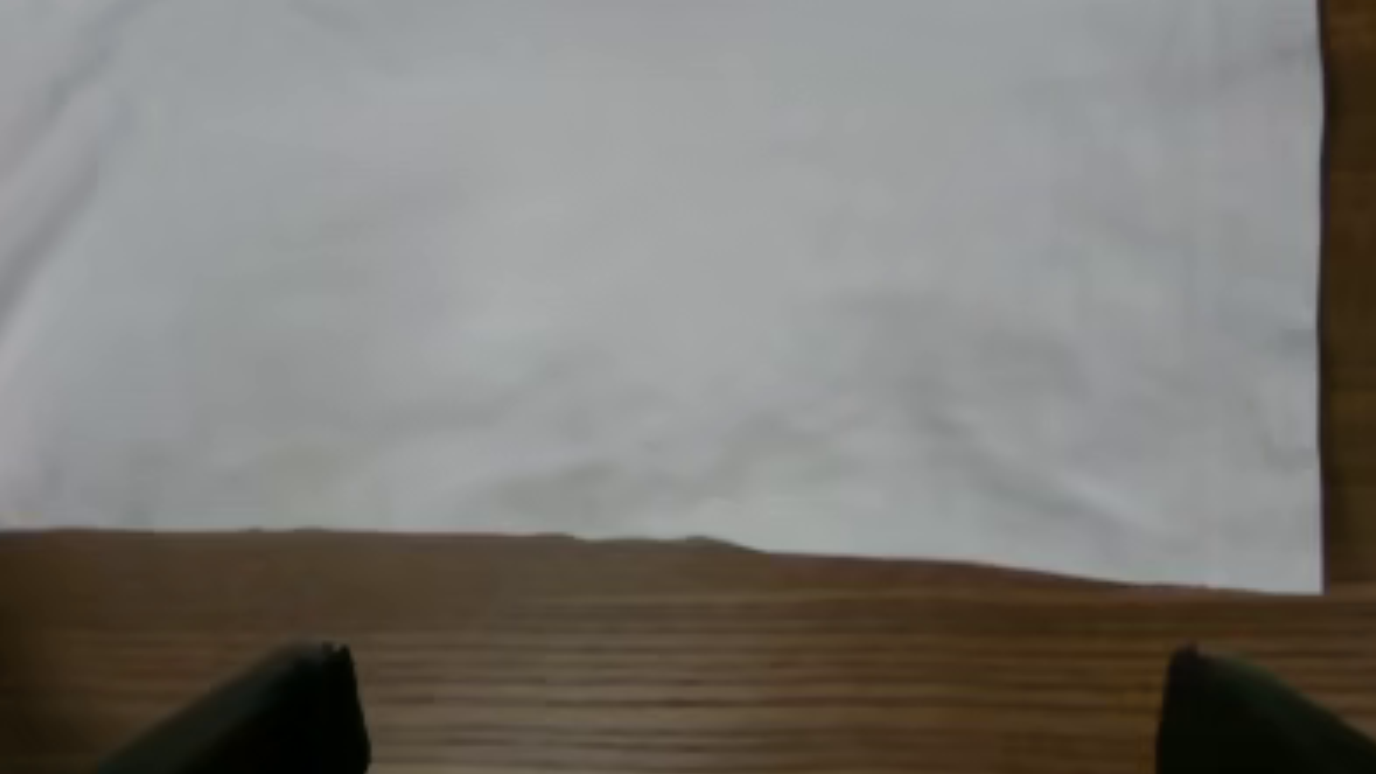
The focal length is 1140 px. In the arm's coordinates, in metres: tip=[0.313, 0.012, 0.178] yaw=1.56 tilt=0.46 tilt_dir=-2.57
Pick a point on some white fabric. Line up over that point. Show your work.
White fabric: pixel (635, 145)
Where the gripper would land: (970, 392)
Gap right in the image ≈ -0.088 m
Gap up in the image ≈ 0.062 m
Image right, in the arm's axes = (cos(yaw), sin(yaw)) = (cos(1.56), sin(1.56)) = (0.011, 1.000)
Image up, in the arm's axes = (-sin(yaw), cos(yaw)) = (-1.000, 0.011)
Move = gap right * image right + gap up * image up = -0.088 * (0.011, 1.000) + 0.062 * (-1.000, 0.011) = (-0.063, -0.087) m
Target = tip + move = (0.313, 0.012) + (-0.063, -0.087) = (0.250, -0.075) m
Distance to move = sqrt((-0.063)^2 + (-0.087)^2) = 0.107 m
Already lined up (within 0.02 m)? 0.107 >= 0.02, so no
